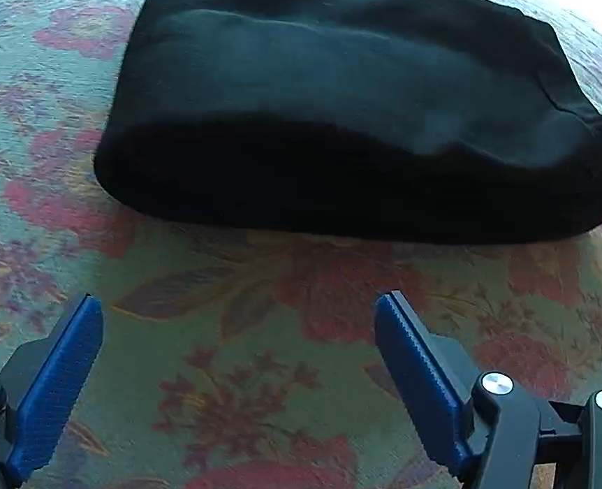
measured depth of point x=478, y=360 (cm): 17.9
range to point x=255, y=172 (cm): 15.4
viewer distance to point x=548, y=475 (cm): 15.5
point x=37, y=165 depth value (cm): 16.4
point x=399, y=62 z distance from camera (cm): 20.6
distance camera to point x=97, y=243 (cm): 15.5
